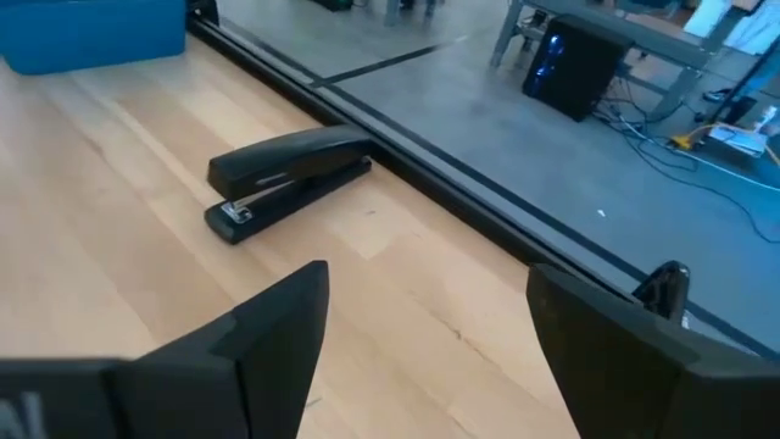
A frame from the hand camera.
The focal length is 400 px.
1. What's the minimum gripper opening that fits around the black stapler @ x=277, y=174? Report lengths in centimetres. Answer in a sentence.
The breadth of the black stapler @ x=277, y=174 is about 6.0cm.
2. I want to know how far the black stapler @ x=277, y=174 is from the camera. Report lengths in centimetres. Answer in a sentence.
The depth of the black stapler @ x=277, y=174 is 29.4cm.
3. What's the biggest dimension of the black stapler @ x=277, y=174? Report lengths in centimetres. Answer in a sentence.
End to end, the black stapler @ x=277, y=174 spans about 14.8cm.
